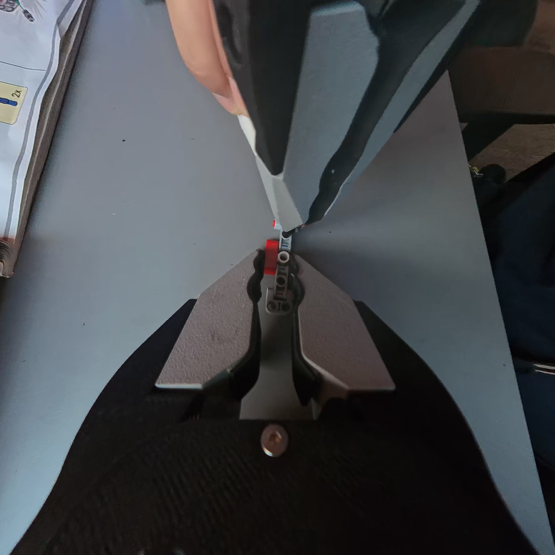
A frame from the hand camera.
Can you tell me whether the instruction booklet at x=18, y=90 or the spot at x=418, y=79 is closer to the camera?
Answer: The spot at x=418, y=79.
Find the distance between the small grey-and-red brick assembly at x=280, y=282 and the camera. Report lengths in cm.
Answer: About 14.8 cm.
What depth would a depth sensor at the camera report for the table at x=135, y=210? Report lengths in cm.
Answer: About 15.0 cm.
